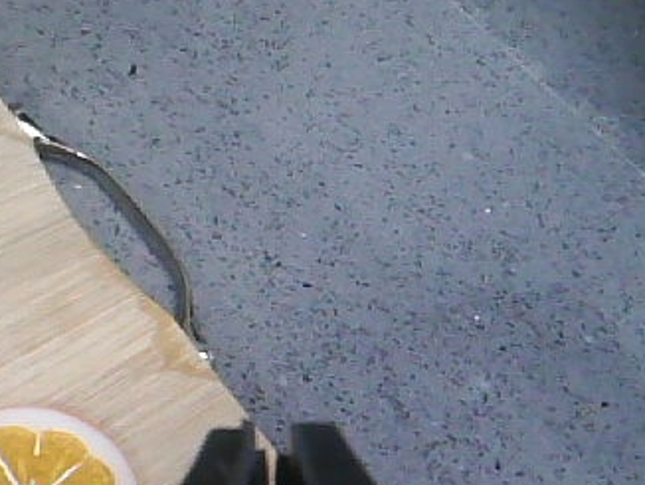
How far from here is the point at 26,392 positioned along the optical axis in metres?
0.269

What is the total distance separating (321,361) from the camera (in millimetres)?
321

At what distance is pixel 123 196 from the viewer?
331 millimetres

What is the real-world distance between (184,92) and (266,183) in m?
0.050

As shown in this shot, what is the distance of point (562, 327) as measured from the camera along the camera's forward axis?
0.359m

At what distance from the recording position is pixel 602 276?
1.244ft

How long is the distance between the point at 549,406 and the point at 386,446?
6.4cm

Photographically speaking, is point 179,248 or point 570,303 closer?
point 179,248

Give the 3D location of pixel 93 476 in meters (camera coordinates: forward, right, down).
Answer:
(0.257, -0.061, 0.063)

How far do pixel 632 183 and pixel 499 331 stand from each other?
108 millimetres

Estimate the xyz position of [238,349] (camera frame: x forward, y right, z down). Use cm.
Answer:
(31.4, -2.7, 3.5)

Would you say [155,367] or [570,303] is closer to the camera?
[155,367]

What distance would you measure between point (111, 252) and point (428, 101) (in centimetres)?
15.6

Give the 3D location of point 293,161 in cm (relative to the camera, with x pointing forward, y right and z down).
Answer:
(36.7, -1.1, -3.1)

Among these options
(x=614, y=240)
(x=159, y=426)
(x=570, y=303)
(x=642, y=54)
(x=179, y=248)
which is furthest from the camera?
(x=642, y=54)

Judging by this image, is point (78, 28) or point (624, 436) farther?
point (78, 28)

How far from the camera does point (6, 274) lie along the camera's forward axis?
288 millimetres

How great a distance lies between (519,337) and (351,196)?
80 millimetres

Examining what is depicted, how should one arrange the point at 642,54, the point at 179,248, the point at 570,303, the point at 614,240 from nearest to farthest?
the point at 179,248
the point at 570,303
the point at 614,240
the point at 642,54

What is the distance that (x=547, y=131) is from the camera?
417mm

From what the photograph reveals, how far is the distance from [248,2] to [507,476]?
0.718 feet

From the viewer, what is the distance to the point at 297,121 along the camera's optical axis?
14.92 inches

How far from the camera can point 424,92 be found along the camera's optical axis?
409mm
